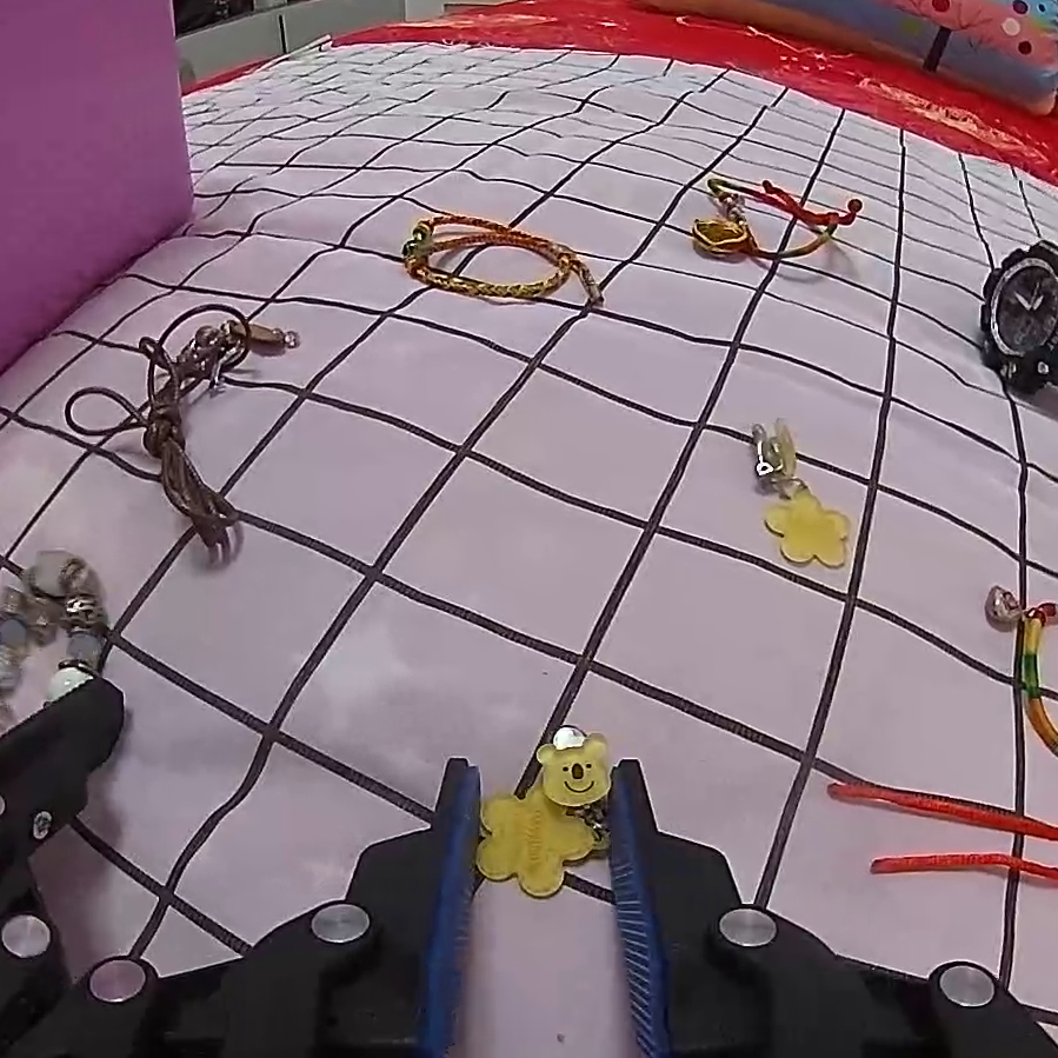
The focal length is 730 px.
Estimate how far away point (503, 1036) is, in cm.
9.6
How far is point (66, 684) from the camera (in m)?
0.124
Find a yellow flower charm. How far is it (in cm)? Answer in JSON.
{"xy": [532, 838], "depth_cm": 11.5}
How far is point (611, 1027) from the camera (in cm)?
9.7
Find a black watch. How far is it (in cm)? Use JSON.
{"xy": [1049, 328], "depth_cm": 18.2}
